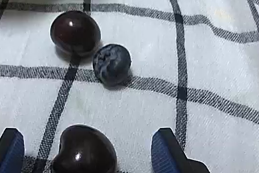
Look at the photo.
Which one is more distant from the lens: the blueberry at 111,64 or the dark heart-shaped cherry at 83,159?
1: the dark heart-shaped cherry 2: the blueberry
2
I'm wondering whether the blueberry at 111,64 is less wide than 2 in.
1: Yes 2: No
1
